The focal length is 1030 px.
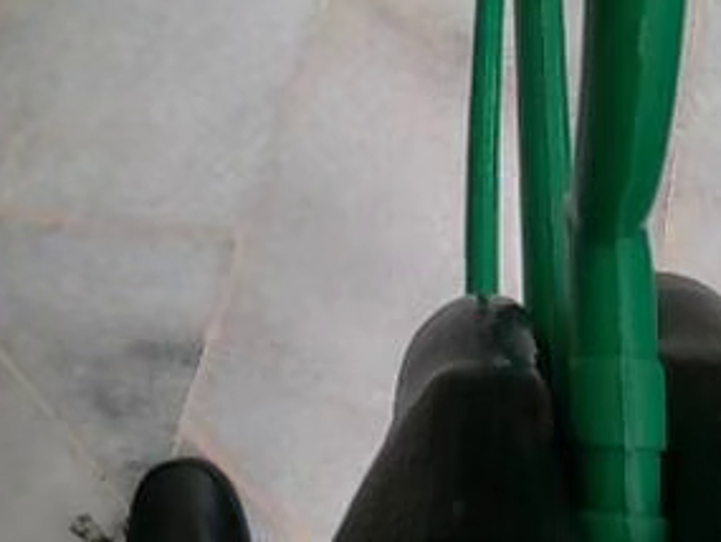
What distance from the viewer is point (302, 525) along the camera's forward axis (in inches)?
25.63

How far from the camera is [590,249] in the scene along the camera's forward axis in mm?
68

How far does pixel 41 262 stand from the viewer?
0.65 metres

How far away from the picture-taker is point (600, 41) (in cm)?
6.3

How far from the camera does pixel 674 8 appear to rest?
0.06 m

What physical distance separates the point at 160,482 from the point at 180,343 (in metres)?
0.09

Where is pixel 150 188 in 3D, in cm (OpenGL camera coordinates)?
(-13.2, 5.1, -65.5)

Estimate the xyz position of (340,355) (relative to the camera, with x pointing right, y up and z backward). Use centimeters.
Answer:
(-1.2, -5.5, -65.8)

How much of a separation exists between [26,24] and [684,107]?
440mm

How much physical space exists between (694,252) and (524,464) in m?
0.67

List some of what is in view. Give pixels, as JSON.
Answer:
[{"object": "green hanger", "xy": [610, 74]}]

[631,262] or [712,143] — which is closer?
[631,262]

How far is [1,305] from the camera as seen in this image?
2.104 ft

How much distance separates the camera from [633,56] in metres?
0.06

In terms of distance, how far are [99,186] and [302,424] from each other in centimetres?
19.7

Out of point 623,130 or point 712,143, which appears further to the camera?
point 712,143

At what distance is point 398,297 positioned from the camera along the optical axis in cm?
66.5
